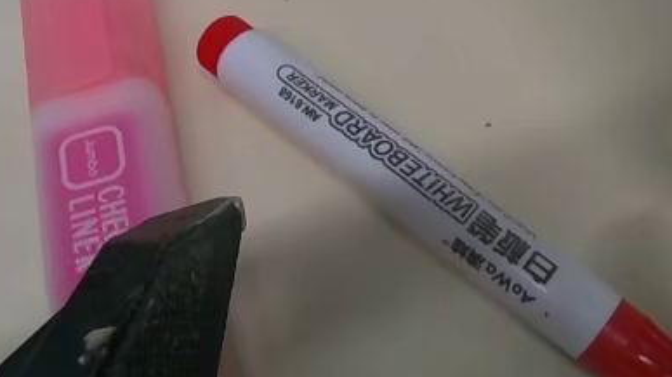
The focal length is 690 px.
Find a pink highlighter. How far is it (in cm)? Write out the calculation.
Position in the image: (101, 190)
Opposite edges: (33, 137), (171, 123)
Size in pixels = sqrt((171 - 33)^2 + (137 - 123)^2) = 139 px
True size: about 2.5 cm
Depth = focal length * true size / size in pixels = 690 * 2.5 / 139 = 12.4 cm
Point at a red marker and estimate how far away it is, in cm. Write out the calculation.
Position in the image: (457, 233)
Opposite edges: (464, 277), (509, 217)
Size in pixels = sqrt((509 - 464)^2 + (277 - 217)^2) = 75 px
True size: about 1.3 cm
Depth = focal length * true size / size in pixels = 690 * 1.3 / 75 = 12.0 cm
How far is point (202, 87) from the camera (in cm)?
14.8
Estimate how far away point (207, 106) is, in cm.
14.5
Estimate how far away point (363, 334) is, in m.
0.124
